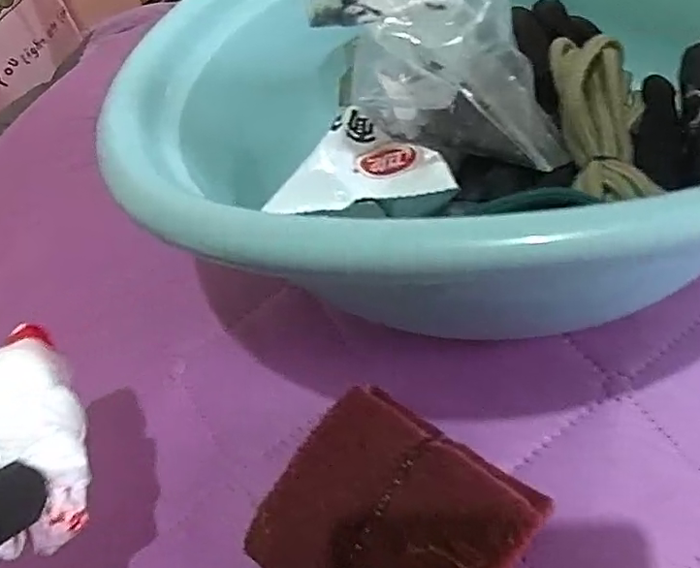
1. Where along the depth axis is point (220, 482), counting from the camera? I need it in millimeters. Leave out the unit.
198
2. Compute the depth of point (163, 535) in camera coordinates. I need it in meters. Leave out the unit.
0.192
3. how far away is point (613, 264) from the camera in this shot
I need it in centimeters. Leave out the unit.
10.1
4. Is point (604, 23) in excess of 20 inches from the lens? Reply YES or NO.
NO
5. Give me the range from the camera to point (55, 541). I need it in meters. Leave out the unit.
0.151
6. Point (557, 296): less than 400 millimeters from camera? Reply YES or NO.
YES
